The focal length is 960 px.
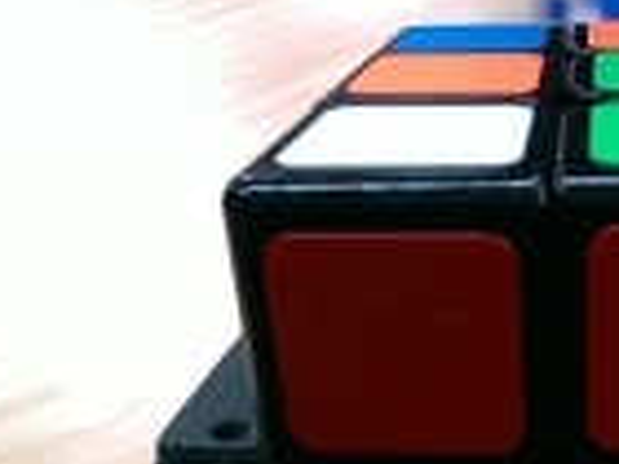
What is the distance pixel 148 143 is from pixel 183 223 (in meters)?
0.042

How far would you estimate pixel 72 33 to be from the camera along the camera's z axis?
37.5cm

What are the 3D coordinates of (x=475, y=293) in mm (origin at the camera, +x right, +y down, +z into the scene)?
(10, 4, 60)

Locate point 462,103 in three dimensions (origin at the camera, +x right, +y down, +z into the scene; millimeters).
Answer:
(12, -10, 75)

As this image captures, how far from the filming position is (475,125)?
6.9 cm

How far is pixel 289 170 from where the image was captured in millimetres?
64

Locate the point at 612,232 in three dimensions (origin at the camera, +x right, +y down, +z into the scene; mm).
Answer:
(18, 0, 56)

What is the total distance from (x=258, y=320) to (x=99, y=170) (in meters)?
0.247

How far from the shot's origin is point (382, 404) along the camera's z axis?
65 mm

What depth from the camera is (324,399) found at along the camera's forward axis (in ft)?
0.216

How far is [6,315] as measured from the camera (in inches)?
10.28

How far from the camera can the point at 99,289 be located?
264mm

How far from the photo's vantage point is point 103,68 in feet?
1.158

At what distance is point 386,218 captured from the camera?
6.0cm
